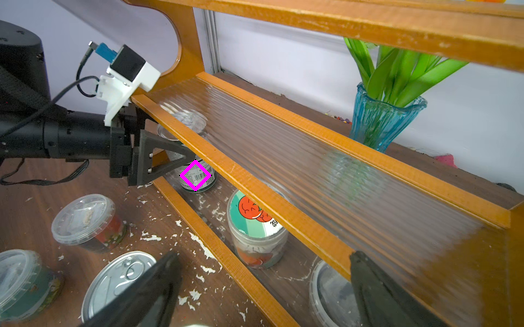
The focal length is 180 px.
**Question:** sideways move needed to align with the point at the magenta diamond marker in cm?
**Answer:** Left 12 centimeters.

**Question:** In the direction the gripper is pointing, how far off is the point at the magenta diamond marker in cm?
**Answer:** 20 centimeters.

